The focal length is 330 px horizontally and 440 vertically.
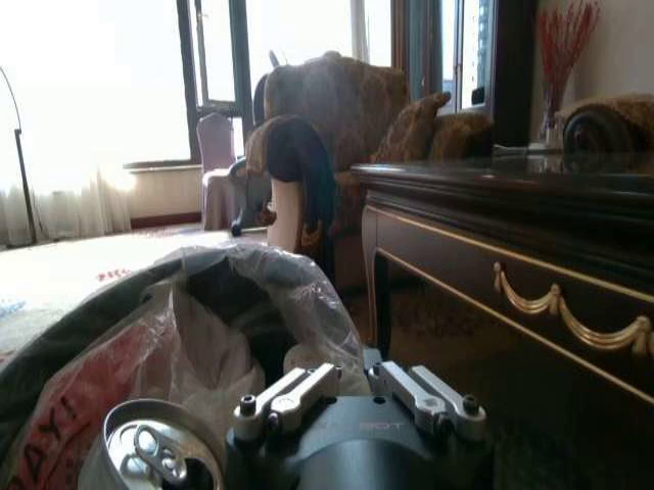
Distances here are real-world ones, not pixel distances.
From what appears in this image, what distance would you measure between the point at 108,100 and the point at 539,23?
3.88 metres

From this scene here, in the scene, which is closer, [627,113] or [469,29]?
[627,113]

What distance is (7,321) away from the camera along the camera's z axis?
1.58 meters

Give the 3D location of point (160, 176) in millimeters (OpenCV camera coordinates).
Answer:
(-1846, -612, 3605)

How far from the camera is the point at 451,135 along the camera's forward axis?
1.68 m

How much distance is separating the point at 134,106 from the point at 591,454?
4194 mm

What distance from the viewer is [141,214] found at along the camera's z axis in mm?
3593

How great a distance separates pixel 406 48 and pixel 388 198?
3497mm

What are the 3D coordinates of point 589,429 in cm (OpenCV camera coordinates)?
(65.0, 33.7, 82.9)

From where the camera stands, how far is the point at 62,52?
314.6cm

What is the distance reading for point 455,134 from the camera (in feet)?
5.47

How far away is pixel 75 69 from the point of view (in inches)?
125.36

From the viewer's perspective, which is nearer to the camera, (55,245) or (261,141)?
(261,141)

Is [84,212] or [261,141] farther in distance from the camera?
[84,212]

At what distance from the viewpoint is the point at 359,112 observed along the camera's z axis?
207.5 centimetres

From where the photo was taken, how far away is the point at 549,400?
930mm

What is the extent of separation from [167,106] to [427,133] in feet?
10.16
